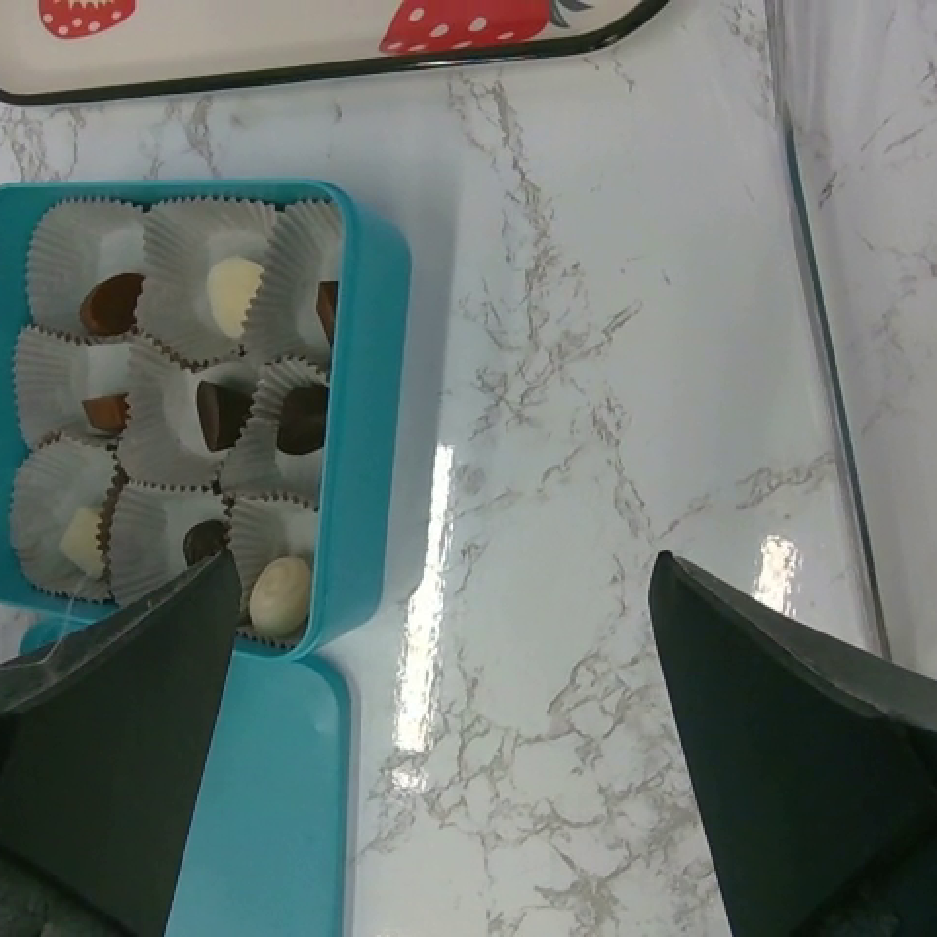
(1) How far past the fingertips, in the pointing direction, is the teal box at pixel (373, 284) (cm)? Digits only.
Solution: 16.6
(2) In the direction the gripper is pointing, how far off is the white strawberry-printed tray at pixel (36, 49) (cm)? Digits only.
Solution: 33.3
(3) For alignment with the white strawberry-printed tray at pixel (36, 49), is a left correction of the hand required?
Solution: Yep
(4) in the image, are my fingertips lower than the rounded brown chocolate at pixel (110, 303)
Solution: Yep
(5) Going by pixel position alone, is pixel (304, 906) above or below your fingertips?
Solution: Below
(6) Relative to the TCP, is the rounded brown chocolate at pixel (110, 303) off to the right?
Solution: Nope
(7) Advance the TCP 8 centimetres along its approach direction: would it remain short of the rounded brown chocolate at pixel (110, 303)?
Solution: Yep
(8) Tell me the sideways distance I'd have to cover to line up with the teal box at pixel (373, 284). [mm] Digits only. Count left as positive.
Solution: +27
